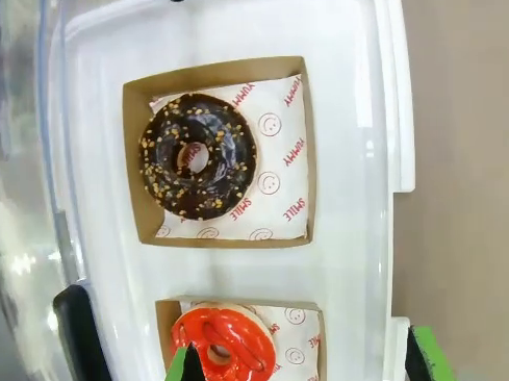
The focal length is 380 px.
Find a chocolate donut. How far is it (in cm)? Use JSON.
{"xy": [197, 120], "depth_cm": 25.9}
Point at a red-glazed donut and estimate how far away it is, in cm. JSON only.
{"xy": [214, 324], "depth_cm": 29.6}
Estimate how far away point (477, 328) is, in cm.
28.8
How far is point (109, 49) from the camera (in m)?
0.288
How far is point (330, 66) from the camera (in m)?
0.253
